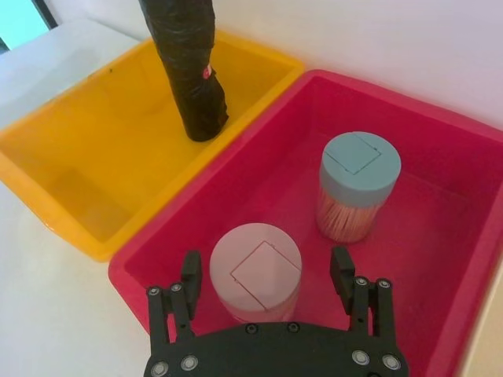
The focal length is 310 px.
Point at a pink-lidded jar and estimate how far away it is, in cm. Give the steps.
Pixel: (255, 271)
Opposite edges: (210, 272), (301, 272)
Apparent span = 301 - 210 = 91 px
True span ≈ 5.3 cm
Depth = focal length · true span / apparent span = 310 · 5.3 / 91 = 18.1 cm
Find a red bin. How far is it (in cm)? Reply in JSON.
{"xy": [440, 189], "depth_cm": 29.8}
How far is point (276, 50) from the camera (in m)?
0.342
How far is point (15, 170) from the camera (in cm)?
27.3
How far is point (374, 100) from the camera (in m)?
0.283
